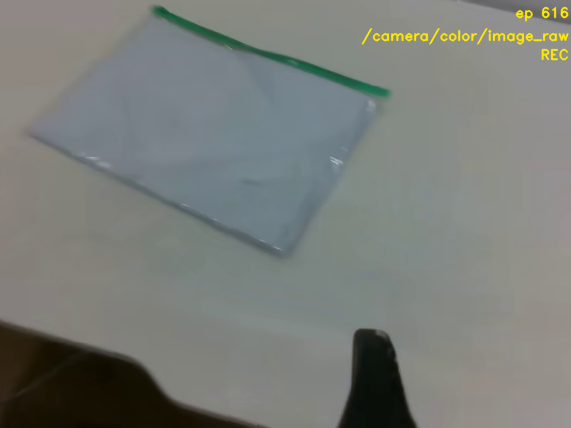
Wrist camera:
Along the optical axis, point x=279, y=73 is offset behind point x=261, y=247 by 117 millimetres.
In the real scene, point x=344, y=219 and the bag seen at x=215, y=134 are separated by 170 millimetres, point to point.
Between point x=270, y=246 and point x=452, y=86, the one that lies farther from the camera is point x=452, y=86.
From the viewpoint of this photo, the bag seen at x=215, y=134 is 586 millimetres away.
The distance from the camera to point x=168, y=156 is 568 millimetres.
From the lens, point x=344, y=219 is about 536 millimetres away.
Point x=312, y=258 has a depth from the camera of 513 millimetres.
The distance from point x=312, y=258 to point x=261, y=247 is 51 millimetres.
